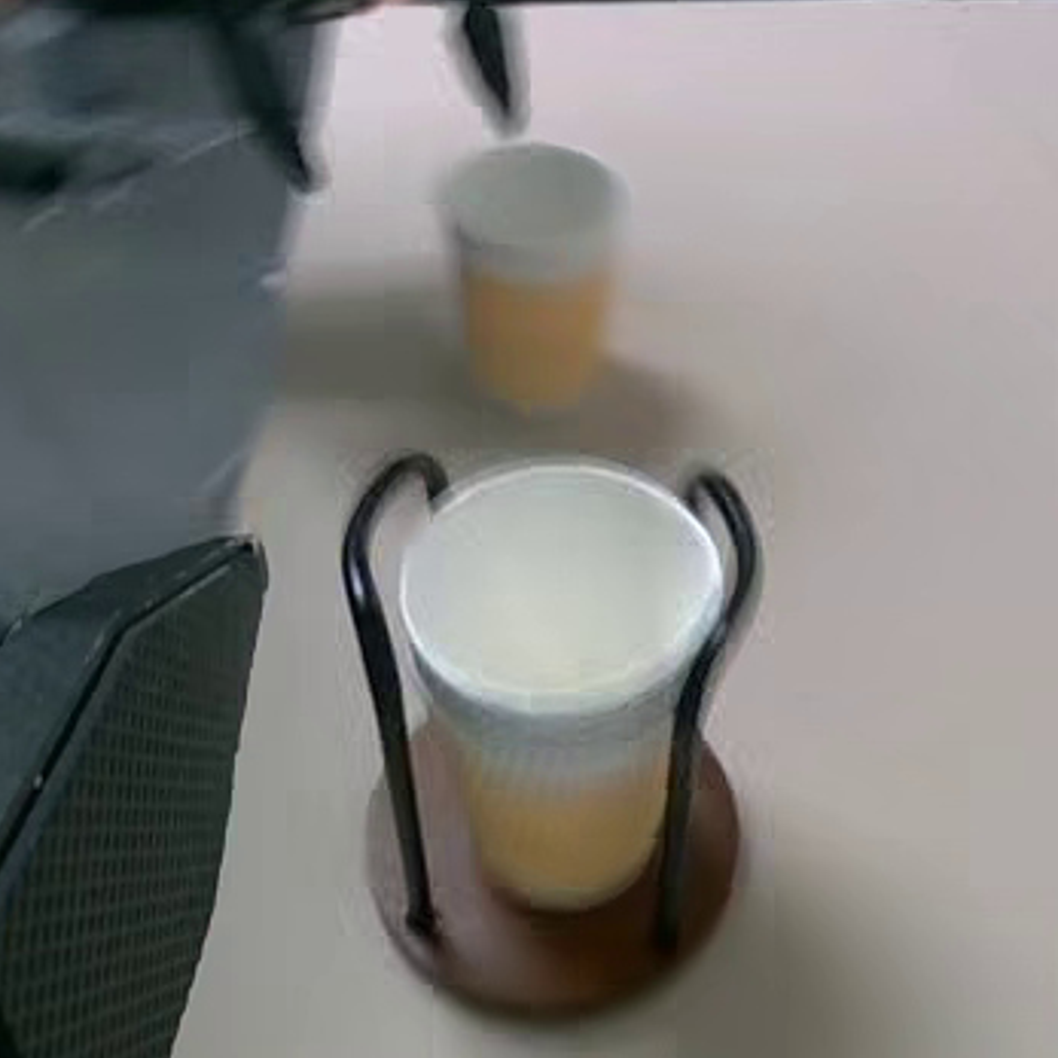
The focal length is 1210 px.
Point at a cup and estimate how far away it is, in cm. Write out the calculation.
Location: (529, 205)
Opposite edges: (532, 144), (532, 410)
Span in pixels = 410 − 144 = 266 px
Real span ≈ 9.9 cm
Distance from the camera = focal length × real span / span in pixels = 1210 × 9.9 / 266 = 45.0 cm
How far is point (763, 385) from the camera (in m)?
0.470
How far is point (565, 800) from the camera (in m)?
0.266
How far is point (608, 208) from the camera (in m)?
0.423
